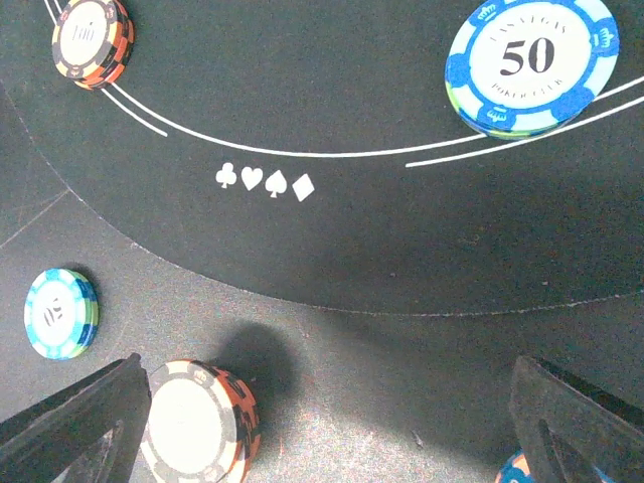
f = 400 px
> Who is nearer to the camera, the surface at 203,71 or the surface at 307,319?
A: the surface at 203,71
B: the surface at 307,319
B
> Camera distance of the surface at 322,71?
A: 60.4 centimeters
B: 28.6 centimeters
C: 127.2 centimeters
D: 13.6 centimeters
D
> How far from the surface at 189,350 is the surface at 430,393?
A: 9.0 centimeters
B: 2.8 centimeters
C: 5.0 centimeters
A
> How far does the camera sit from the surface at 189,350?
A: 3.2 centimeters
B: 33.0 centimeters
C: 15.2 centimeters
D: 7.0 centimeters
C
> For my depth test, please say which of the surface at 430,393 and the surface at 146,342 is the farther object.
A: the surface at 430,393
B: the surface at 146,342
B
